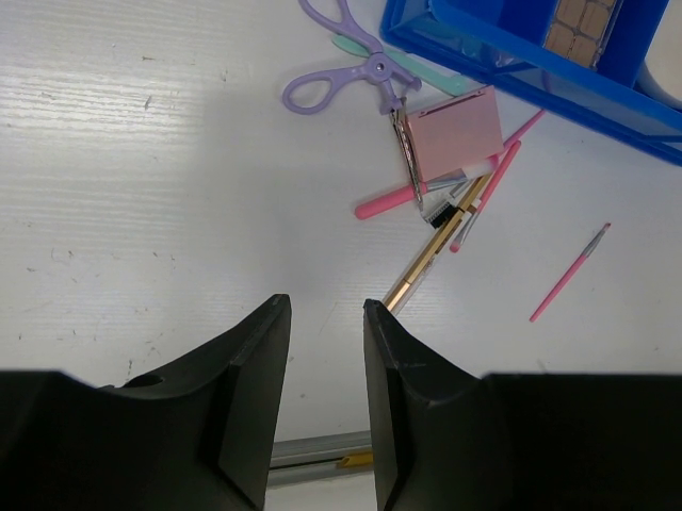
farther target (the spot at pixel <523, 76>, the spot at pixel <538, 238>)	The spot at pixel <538, 238>
closest between the spot at pixel <216, 310> and the spot at pixel <286, 437>	The spot at pixel <216, 310>
the spot at pixel <18, 190> vs the spot at pixel <445, 144> nearer camera	The spot at pixel <18, 190>
depth to the spot at pixel <663, 17>	284 mm
the spot at pixel <216, 310> distance from the spot at pixel <445, 144>	212 mm
measured distance the spot at pixel <18, 190> to the spot at pixel <286, 437>	272 mm
the spot at pixel <538, 238> to the spot at pixel <523, 76> straight line	152 mm
